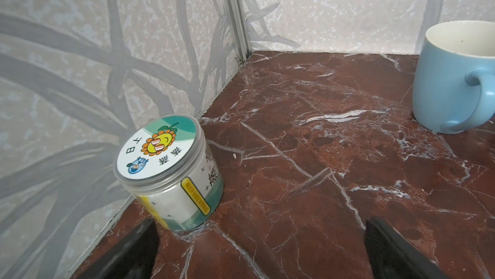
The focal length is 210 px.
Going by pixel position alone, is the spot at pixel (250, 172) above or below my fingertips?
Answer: Above.
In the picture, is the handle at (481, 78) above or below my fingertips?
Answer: Above.
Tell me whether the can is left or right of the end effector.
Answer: Left.
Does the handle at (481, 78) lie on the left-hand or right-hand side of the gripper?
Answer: Right.
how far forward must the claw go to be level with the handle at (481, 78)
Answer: 11.4cm.
